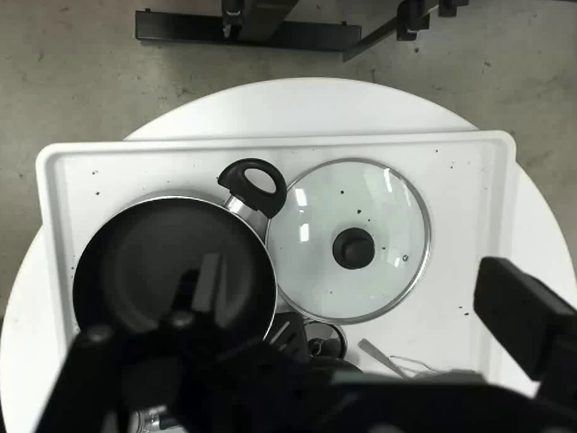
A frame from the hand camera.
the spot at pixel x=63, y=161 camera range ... 0.61 m
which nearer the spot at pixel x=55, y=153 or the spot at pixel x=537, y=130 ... the spot at pixel x=55, y=153
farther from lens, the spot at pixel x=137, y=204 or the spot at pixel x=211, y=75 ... the spot at pixel x=211, y=75
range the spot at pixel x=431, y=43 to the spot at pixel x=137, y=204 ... 1.26 m
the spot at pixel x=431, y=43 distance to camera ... 1.50 m
